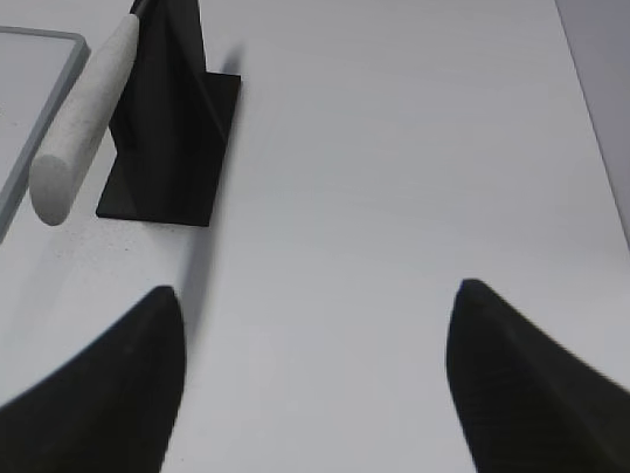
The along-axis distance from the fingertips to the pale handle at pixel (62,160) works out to 129 mm.
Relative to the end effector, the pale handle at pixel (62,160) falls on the left.
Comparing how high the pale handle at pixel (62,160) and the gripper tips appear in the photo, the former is higher.
